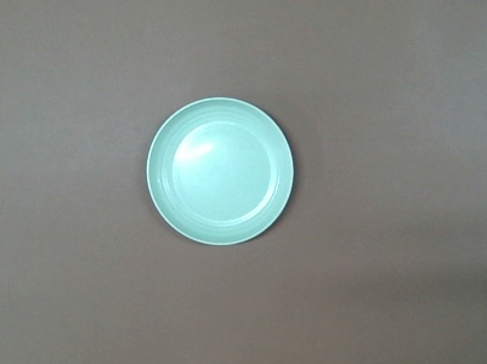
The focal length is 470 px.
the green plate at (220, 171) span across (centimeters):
20.1
